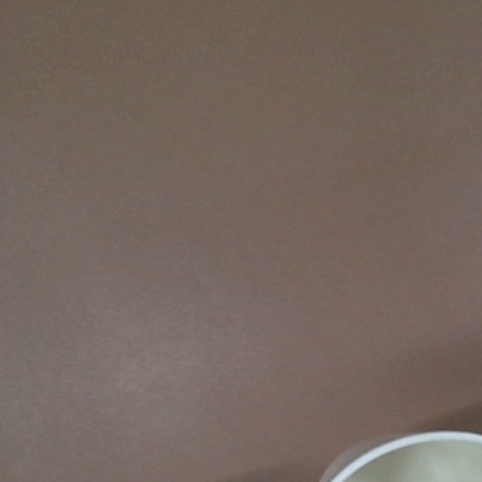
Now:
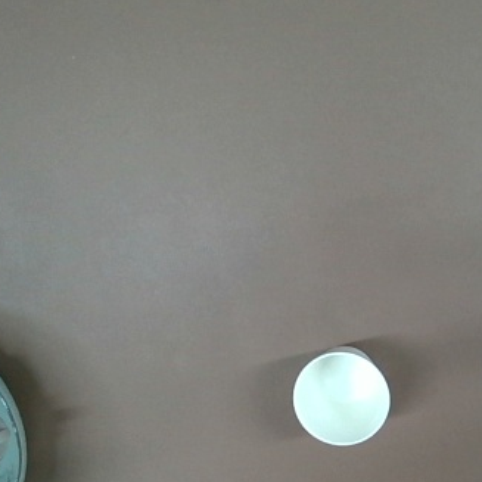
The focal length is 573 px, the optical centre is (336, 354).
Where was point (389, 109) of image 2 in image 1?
[372, 17]
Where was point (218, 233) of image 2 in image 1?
[90, 239]
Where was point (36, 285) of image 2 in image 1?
out of view
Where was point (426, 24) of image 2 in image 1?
out of view
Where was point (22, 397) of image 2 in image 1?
out of view
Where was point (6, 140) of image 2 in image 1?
out of view
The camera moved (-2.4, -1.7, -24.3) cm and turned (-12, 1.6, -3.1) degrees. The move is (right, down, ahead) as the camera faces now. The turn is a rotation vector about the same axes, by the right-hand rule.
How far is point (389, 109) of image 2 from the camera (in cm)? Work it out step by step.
Same point in image 1: (372, 17)
Lens distortion: small
Corrected for the turn = (372, 17) rotated by (12, -1.6, 3.1) degrees = (385, -167)
Parallax in y = -167 - 109 = -276 px
Pixels from centre = -167 - 354 = -521 px
Depth = (focal length · move down - pixels from centre · move ahead) / parallax = (573 · (-1.7) - (-521) · (-24.3)) / (-276) = (-974.1 - 12660.3) / (-276) = -13634.4 / (-276) = 49.4 cm
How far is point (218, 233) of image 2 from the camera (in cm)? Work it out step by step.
Same point in image 1: (90, 239)
Lens distortion: small
Corrected for the turn = (90, 239) rotated by (12, -1.6, 3.1) degrees = (63, 89)
Parallax in x = 63 - 218 = -155 px
Pixels from centre = 63 - 336 = -273 px
Depth = (focal length · move right - pixels from centre · move ahead) / parallax = (573 · (-2.4) - (-273) · (-24.3)) / (-155) = (-1375.2 - 6633.9) / (-155) = -8009.1 / (-155) = 51.7 cm
